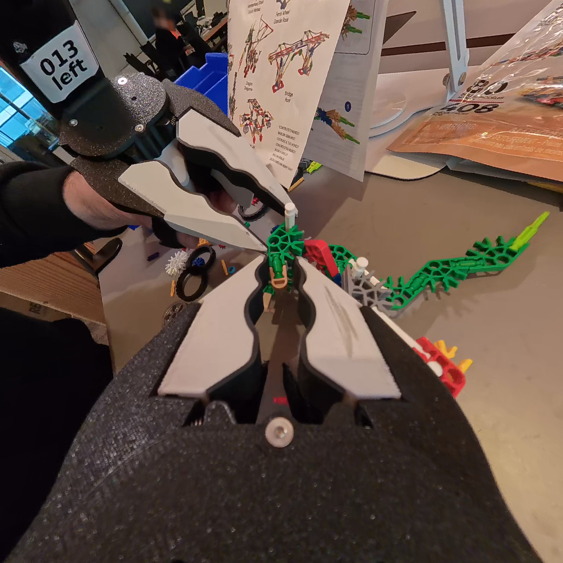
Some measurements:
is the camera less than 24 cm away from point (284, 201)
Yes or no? yes
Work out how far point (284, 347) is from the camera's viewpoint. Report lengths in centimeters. around 20.3 cm
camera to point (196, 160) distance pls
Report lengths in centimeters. around 16.3 cm
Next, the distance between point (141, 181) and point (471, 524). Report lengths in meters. around 0.189 m
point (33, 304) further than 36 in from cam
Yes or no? yes
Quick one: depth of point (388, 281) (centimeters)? around 17.0 cm
